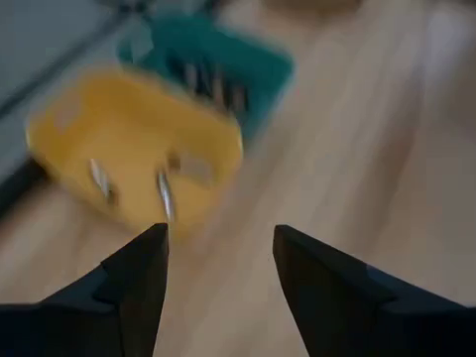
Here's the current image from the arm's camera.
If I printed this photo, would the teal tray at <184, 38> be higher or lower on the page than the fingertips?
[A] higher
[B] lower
A
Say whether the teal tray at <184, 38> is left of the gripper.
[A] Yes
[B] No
A
